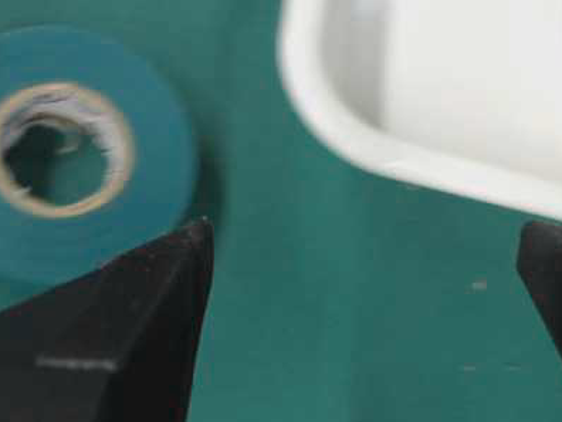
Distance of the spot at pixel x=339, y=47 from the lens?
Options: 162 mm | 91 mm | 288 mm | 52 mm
288 mm
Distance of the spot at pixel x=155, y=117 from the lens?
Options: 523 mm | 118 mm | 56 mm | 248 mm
248 mm
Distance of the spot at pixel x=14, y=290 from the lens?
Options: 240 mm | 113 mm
240 mm
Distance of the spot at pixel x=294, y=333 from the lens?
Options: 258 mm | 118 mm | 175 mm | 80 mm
258 mm
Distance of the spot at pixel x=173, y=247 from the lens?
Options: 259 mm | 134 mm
134 mm
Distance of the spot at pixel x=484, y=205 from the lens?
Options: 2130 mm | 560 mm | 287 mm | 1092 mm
287 mm
